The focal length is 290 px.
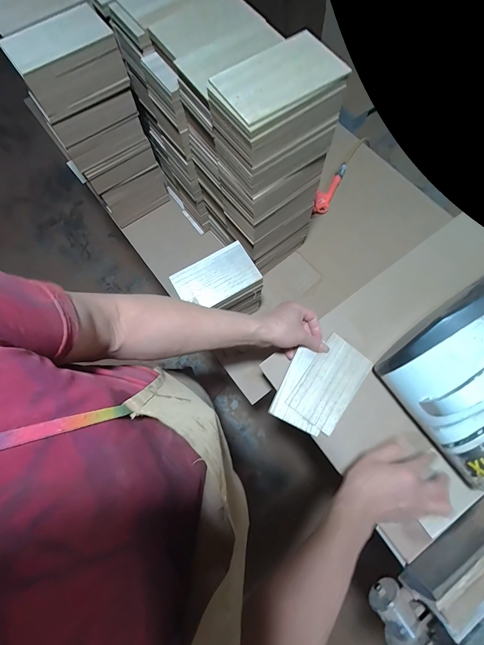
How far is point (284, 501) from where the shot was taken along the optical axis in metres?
1.149

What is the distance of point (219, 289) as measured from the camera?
57.0 cm

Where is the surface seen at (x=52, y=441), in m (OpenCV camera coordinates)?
(-0.111, 0.070, 0.170)

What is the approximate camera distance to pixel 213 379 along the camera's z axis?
134.6 centimetres

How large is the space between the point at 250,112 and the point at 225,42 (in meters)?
0.211

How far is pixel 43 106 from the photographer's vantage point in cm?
49.8

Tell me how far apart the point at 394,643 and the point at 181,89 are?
961mm

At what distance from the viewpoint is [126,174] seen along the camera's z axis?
70.4 centimetres

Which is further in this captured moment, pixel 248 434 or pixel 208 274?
pixel 248 434

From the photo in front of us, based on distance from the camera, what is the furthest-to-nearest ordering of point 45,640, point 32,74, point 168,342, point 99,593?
point 32,74 > point 168,342 > point 99,593 > point 45,640

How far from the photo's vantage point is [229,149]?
0.432m

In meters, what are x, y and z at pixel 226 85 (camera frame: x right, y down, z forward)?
(-0.021, -0.313, 0.384)

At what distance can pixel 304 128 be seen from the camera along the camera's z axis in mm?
413

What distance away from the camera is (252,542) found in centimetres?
108.9

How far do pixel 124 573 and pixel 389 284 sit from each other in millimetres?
604

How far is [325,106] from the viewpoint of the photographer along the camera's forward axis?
1.327 feet

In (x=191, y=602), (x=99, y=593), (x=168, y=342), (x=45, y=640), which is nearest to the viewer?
(x=45, y=640)

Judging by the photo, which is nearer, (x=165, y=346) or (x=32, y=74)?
(x=165, y=346)

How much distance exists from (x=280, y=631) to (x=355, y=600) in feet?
4.246

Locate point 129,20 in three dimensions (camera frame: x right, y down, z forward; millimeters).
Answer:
(-194, -520, 499)

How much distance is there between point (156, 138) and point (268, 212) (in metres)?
0.439

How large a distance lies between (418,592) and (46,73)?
38.90 inches
